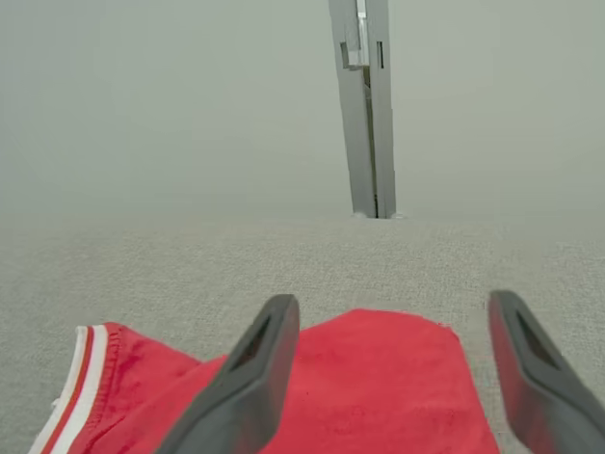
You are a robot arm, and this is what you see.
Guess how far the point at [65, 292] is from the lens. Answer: 415mm.
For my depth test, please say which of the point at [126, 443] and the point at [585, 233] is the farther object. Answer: The point at [585, 233].
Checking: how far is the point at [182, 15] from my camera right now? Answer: 773mm.
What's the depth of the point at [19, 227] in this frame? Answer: 587mm.
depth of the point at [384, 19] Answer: 672mm.
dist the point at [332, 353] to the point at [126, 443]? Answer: 101mm.
